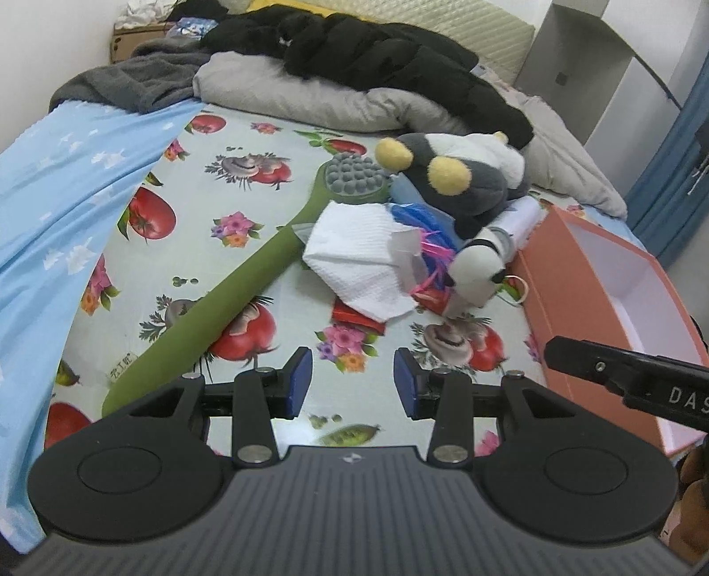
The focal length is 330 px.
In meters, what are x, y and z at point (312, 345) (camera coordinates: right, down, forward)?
(-0.037, 0.059, 0.292)

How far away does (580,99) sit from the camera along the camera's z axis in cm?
153.0

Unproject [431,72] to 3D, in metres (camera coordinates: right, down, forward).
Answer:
(0.156, -0.411, 0.557)

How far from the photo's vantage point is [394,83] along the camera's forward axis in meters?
0.592

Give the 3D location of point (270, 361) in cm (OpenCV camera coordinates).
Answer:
(-7.0, 7.0, 26.8)

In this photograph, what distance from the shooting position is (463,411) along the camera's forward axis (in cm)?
7.5

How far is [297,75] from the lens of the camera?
60.8 cm

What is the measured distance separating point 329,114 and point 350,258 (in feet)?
1.266

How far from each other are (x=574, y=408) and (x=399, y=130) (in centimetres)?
65.7

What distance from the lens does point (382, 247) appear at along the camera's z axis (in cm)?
34.0

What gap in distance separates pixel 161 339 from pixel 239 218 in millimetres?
189

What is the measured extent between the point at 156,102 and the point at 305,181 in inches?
15.14

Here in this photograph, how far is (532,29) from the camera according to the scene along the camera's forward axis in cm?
137.0

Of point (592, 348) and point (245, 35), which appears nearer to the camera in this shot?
point (592, 348)

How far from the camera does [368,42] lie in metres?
0.595

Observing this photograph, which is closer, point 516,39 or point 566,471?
point 566,471

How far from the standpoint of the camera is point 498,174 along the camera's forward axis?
43.0 cm

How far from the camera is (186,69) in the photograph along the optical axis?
0.593m

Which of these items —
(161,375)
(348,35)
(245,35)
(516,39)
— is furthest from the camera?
(516,39)

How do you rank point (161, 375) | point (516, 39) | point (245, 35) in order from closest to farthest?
point (161, 375)
point (245, 35)
point (516, 39)

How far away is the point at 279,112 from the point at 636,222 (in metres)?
2.567

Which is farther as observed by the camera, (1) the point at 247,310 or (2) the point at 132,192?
(2) the point at 132,192

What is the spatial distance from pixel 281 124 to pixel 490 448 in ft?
1.928
